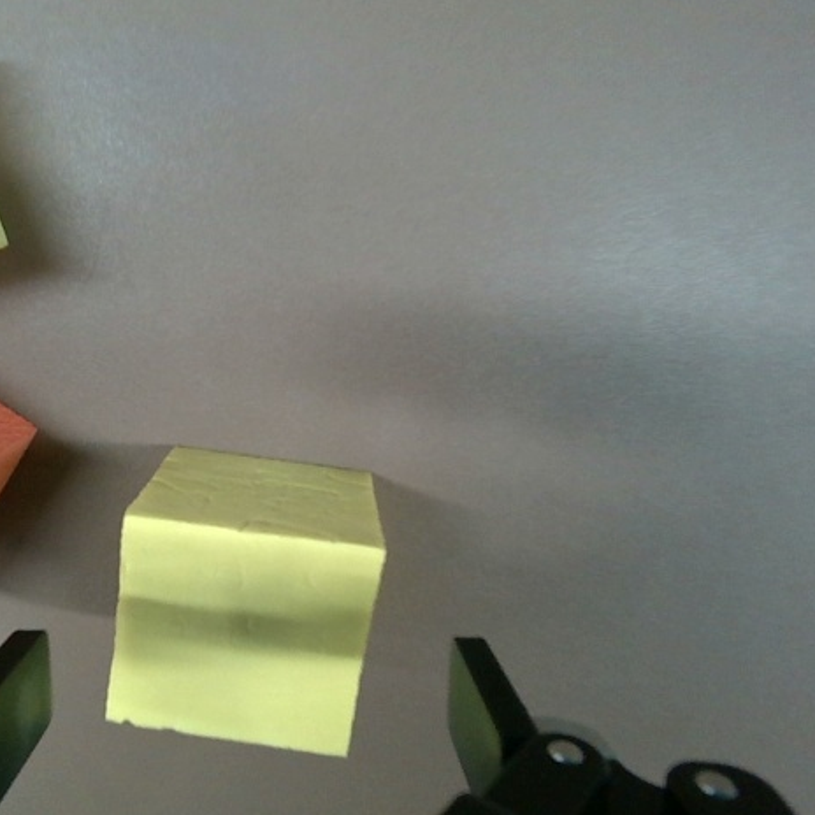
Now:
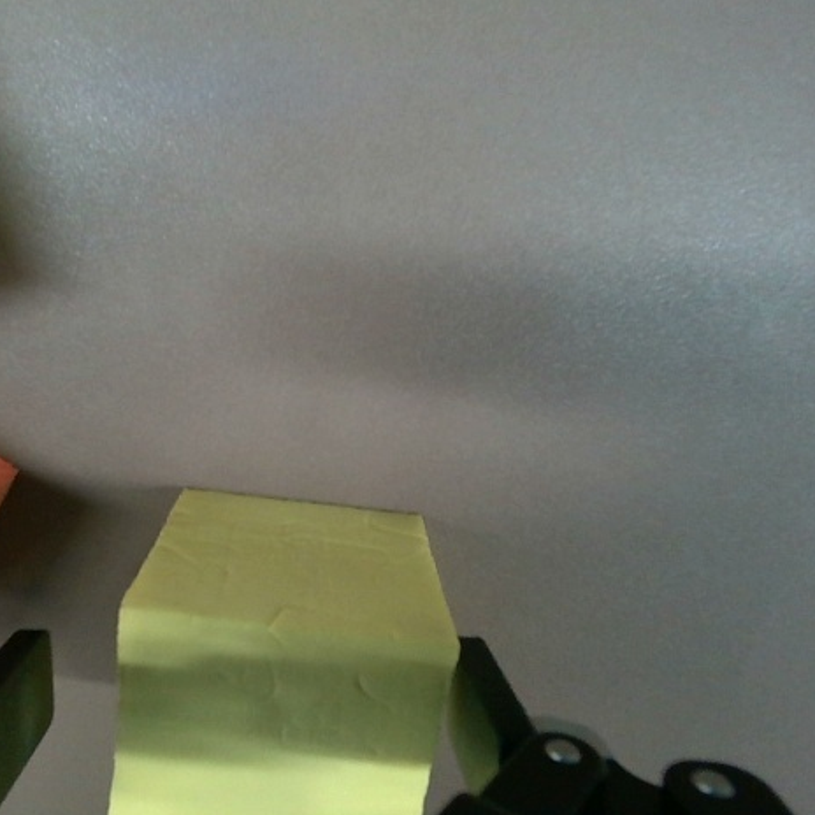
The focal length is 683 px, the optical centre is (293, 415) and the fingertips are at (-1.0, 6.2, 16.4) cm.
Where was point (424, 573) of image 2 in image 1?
[366, 506]
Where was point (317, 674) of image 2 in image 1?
[275, 569]
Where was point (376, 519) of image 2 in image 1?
[332, 472]
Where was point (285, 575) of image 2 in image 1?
[254, 502]
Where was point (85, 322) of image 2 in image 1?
[98, 306]
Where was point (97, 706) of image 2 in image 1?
[97, 637]
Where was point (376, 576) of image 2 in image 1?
[327, 507]
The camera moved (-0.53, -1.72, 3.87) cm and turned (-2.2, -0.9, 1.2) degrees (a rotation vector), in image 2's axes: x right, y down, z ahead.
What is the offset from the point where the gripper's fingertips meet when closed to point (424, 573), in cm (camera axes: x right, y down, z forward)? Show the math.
Same point in image 1: (366, 506)
Lens distortion: small
With the camera's turn undone = (366, 506) rotated by (2.2, 0.9, -1.2) degrees = (378, 478)
Disparity in y = 478 − 573 = -95 px
Pixels from centre = 478 − 415 = 63 px
Depth = (focal length × move down − pixels from centre × move ahead) / disparity = (683 × (-1.72) − 63 × 3.87) / (-95) = (-1174.76 − 243.81) / (-95) = -1418.57 / (-95) = 14.9 cm
Right of the camera = (x − centre x) × depth / focal length = (424 − 293) × 14.9 / 683 = 2.9 cm
Down from the camera = (y − centre y) × depth / focal length = (573 − 415) × 14.9 / 683 = 3.4 cm
From the fingertips = (right, down, depth) − fingertips = (2.9, 3.4, 14.9) − (-1.0, 6.2, 16.4) = (3.9, -2.8, -1.5) cm
Is that point where the fingertips would close? no
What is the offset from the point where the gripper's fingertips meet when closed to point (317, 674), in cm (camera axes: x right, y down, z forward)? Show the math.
Same point in image 1: (275, 569)
Lens distortion: small
With the camera's turn undone = (275, 569) rotated by (2.2, 0.9, -1.2) degrees = (289, 542)
Disparity in y = 542 − 674 = -132 px
Pixels from centre = 542 − 415 = 127 px
Depth = (focal length × move down − pixels from centre × move ahead) / disparity = (683 × (-1.72) − 127 × 3.87) / (-132) = (-1174.76 − 491.49) / (-132) = -1666.25 / (-132) = 12.6 cm
Right of the camera = (x − centre x) × depth / focal length = (317 − 293) × 12.6 / 683 = 0.4 cm
Down from the camera = (y − centre y) × depth / focal length = (674 − 415) × 12.6 / 683 = 4.8 cm
From the fingertips = (right, down, depth) − fingertips = (0.4, 4.8, 12.6) − (-1.0, 6.2, 16.4) = (1.4, -1.4, -3.8) cm
Is that point where the fingertips would close? maybe
